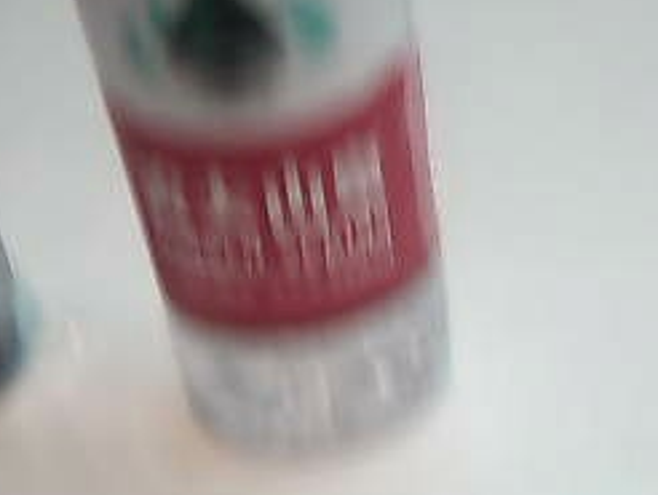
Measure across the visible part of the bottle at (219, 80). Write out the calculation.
True size ~ 5.8 cm
Endpoints: (104, 91), (416, 63)
Apparent size = sqrt((416 - 104)**2 + (91 - 63)**2) = 313 px
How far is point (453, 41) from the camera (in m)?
0.442
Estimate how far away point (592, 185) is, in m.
0.348
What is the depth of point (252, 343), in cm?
24.4
